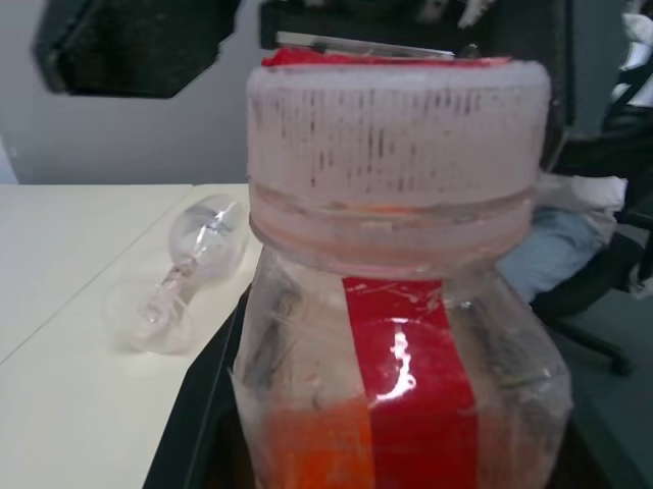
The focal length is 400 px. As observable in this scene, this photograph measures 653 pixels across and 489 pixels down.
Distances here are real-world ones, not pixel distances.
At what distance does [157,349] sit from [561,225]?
2.796 ft

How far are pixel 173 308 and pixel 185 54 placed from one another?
0.291m

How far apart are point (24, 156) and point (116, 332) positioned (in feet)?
1.979

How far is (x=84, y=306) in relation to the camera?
1.152ft

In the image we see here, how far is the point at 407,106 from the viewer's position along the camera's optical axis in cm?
6.1

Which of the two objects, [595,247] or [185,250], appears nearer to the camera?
[185,250]

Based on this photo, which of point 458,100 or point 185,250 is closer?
point 458,100

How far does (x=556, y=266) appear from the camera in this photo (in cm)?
84.2

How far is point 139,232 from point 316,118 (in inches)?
18.66

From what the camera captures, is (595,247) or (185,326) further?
(595,247)

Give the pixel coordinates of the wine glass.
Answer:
(199, 242)

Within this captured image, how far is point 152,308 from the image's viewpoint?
0.319 m

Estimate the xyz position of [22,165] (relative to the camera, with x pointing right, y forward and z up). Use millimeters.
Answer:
(-561, 732, 150)

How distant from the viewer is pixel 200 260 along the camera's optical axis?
362mm

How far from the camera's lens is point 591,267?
875 mm

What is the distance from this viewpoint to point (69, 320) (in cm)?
33.5

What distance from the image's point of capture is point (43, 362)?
29.4 cm

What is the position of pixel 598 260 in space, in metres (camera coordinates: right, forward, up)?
(0.597, 0.877, -0.031)
